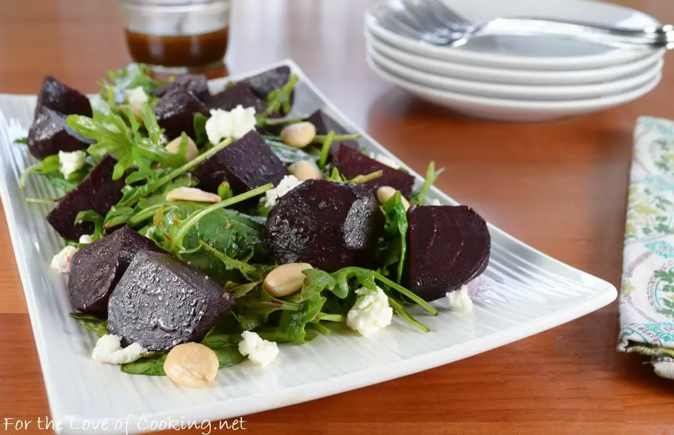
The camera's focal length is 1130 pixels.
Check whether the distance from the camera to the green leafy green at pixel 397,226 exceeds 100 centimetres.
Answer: No
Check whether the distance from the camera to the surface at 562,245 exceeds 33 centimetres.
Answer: Yes
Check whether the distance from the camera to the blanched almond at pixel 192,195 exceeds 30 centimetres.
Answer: Yes
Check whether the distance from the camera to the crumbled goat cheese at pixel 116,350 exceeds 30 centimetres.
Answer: Yes
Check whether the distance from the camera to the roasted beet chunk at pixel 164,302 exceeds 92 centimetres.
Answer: No
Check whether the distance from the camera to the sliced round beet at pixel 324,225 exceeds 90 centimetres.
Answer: No
